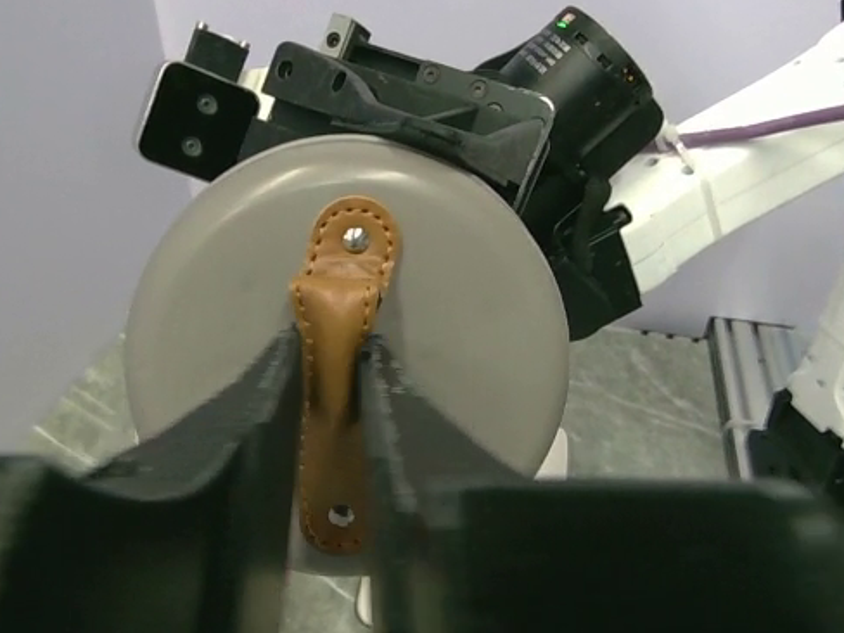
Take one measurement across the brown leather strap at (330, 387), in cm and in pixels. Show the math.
True span ≈ 7.7 cm
Edges: (312, 543), (354, 196)
Span in pixels = √((354 - 312)² + (543 - 196)²) = 350 px
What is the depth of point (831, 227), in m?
0.740
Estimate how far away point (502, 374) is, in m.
0.160
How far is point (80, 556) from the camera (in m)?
0.042
